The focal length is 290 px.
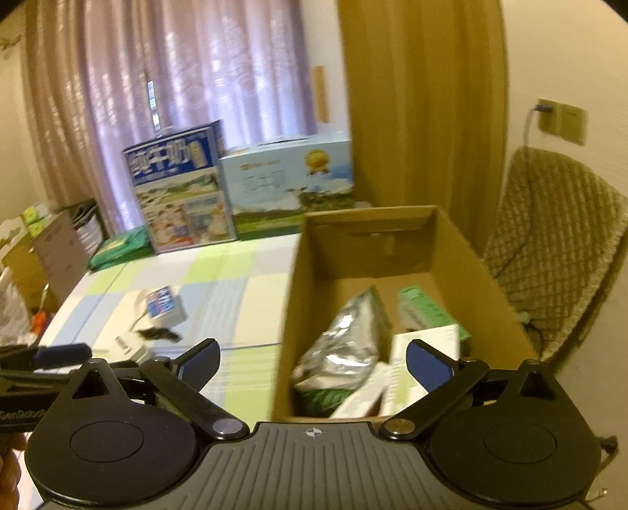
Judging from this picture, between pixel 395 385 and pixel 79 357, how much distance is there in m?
0.289

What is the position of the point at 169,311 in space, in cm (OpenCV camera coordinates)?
(-24.2, 6.6, 44.7)

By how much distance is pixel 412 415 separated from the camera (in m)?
0.061

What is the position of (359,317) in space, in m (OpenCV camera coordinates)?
(0.053, 0.054, 0.337)

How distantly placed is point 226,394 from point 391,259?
1.080ft

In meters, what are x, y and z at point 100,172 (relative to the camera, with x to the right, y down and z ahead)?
(-1.235, -0.572, 1.293)

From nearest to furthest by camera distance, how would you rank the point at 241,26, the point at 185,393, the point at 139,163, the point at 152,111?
the point at 185,393, the point at 139,163, the point at 241,26, the point at 152,111

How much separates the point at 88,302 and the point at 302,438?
0.708 metres

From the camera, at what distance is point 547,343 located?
54.0cm

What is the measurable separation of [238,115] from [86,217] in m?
1.005

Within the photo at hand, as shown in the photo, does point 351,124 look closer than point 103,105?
Yes

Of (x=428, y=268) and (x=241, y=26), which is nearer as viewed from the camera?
(x=428, y=268)

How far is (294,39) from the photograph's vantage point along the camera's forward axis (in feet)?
3.610

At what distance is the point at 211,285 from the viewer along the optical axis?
54.3 centimetres

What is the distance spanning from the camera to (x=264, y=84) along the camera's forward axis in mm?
1240

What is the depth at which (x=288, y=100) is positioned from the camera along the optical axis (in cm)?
128.0

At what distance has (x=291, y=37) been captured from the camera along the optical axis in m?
1.092

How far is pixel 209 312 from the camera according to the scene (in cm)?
48.0

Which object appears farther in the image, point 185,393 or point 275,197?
point 275,197

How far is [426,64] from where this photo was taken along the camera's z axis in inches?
22.61

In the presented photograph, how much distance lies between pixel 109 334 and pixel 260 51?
1.396m

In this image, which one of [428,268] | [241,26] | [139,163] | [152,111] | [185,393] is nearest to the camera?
[185,393]

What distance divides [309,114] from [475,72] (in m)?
0.922
